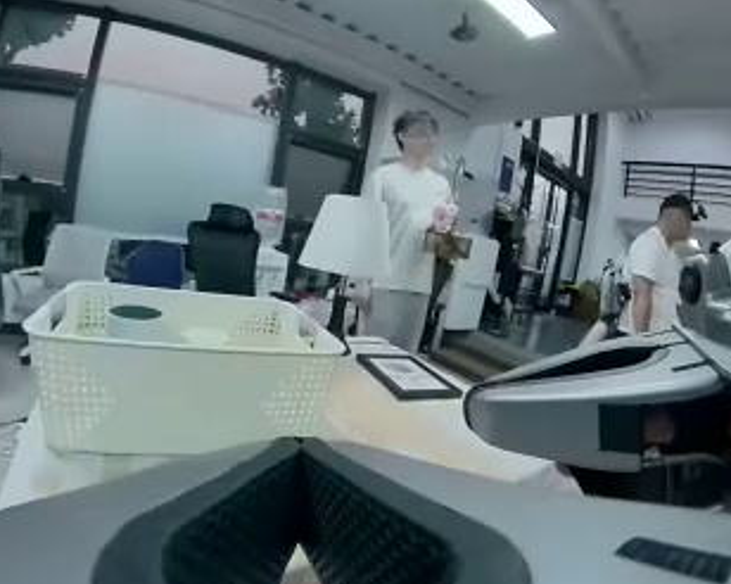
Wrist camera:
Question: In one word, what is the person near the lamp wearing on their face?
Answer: Glasses

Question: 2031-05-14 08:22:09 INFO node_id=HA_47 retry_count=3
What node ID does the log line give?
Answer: The log line gives the node ID as HA_47.

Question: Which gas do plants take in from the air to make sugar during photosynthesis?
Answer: Carbon dioxide

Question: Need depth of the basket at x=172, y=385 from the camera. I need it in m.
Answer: I'd estimate 0.33 meters.

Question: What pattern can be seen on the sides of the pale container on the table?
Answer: Its sides have patches of small holes arranged in a grid-like pattern.

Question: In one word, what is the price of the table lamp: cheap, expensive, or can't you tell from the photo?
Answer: Unknown

